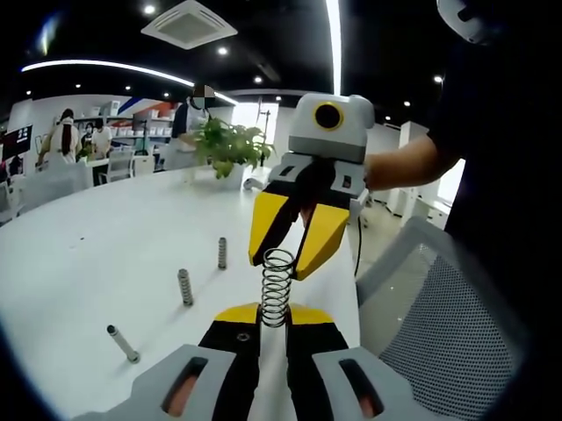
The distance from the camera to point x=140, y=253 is 0.29 metres.
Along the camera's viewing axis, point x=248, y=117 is 4.85 metres out.
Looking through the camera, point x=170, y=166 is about 1.32 metres away.
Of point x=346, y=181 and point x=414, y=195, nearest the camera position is point x=346, y=181.
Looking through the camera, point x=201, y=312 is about 0.20 metres away.
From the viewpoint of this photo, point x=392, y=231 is 3.26 metres away.
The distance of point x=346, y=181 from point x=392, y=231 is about 3.85 metres.
